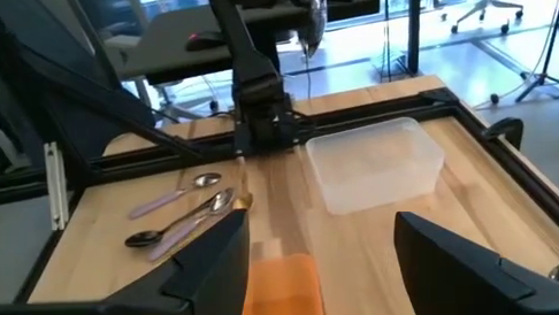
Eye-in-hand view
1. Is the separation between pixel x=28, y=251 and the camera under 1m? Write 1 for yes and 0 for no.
1
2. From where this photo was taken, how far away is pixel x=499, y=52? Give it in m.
Approximately 2.779m.
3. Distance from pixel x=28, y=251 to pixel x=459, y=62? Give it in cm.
293.2cm
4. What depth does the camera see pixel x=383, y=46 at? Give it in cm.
Somewhere near 313.5cm.
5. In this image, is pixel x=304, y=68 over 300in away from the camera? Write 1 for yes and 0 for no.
0
